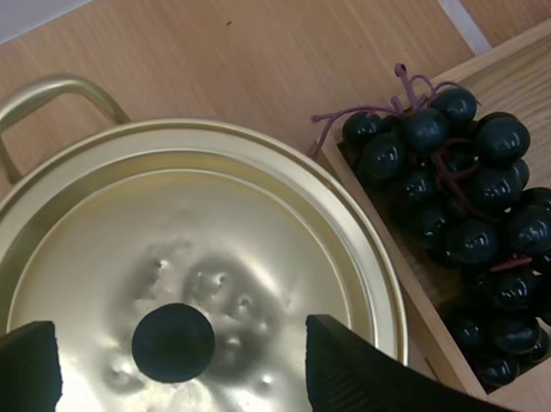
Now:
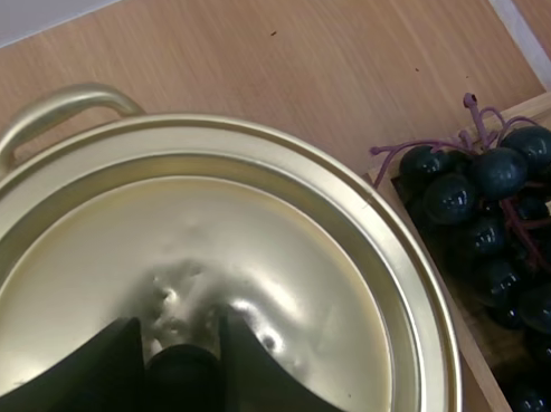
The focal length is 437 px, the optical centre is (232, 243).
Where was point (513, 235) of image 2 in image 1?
[444, 185]
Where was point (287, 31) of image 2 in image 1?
[241, 20]
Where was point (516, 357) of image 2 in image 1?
[458, 294]
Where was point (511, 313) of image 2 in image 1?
[447, 253]
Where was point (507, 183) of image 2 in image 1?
[432, 138]
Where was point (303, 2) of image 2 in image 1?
out of view
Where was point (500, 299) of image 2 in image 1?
[434, 241]
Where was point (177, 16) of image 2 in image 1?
[140, 12]
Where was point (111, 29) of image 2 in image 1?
[81, 29]
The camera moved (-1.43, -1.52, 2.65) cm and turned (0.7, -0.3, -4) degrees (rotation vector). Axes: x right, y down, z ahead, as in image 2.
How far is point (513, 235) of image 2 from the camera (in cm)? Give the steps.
Same point in image 1: (444, 185)
Lens distortion: small
Without the rotation = (444, 185) rotated by (-0.7, 0.3, 4) degrees = (450, 205)
Shift in x = 450 - 513 = -63 px
Pixels from centre = 450 - 232 = 218 px
Depth = (focal length · move right - pixels from centre · move ahead) / shift = (437 · (-1.43) - 218 · 2.65) / (-63) = (-624.91 - 577.7) / (-63) = -1202.61 / (-63) = 19.1 cm
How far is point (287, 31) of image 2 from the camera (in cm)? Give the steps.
Same point in image 1: (241, 20)
Lens distortion: small
Without the rotation = (241, 20) rotated by (-0.7, 0.3, 4) degrees = (258, 28)
Shift in x = 258 - 287 = -29 px
Pixels from centre = 258 - 232 = 26 px
Depth = (focal length · move right - pixels from centre · move ahead) / shift = (437 · (-1.43) - 26 · 2.65) / (-29) = (-624.91 - 68.9) / (-29) = -693.81 / (-29) = 23.9 cm
